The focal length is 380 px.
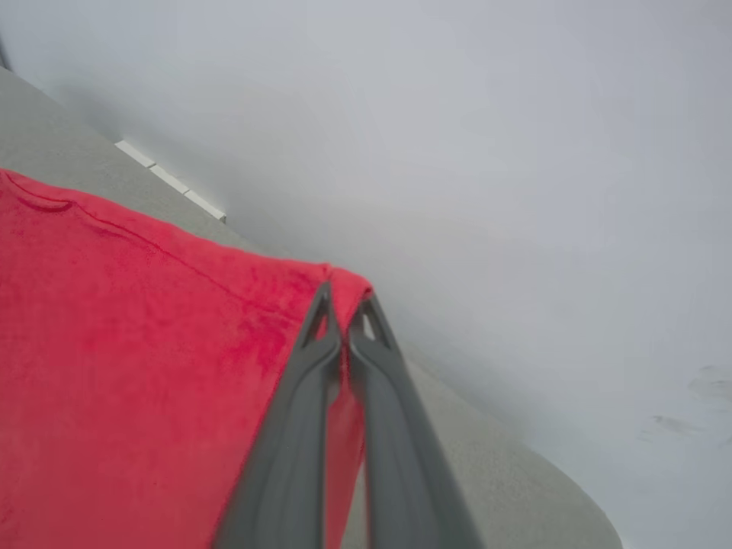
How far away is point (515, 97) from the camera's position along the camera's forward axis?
0.351m

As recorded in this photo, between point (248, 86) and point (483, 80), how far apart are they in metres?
0.302

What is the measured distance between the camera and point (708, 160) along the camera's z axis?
31.4 centimetres

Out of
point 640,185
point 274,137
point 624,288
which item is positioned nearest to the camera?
point 640,185

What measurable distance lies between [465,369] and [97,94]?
0.825 m

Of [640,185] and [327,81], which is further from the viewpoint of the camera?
[327,81]

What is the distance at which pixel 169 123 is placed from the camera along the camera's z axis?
1.961 ft

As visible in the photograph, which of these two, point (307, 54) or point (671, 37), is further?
point (307, 54)

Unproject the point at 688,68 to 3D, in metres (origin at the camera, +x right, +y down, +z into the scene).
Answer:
(0.246, -0.157, 0.286)

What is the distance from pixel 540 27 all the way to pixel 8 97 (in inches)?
24.15

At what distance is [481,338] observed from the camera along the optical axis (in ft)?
1.815

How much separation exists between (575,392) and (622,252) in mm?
232

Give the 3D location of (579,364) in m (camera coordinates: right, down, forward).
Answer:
(0.276, 0.117, 0.499)

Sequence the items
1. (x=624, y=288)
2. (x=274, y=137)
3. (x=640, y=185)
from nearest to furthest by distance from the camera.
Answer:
(x=640, y=185) → (x=624, y=288) → (x=274, y=137)

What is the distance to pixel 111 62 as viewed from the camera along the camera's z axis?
57.6cm

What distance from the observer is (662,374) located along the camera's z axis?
450mm

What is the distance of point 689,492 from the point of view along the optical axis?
536 mm

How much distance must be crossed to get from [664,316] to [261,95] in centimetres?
54.0

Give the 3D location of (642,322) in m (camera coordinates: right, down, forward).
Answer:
(0.305, 0.053, 0.425)

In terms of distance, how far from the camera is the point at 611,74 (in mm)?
310

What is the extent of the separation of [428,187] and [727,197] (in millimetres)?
267

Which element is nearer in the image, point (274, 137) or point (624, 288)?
point (624, 288)

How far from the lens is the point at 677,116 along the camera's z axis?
0.307 metres
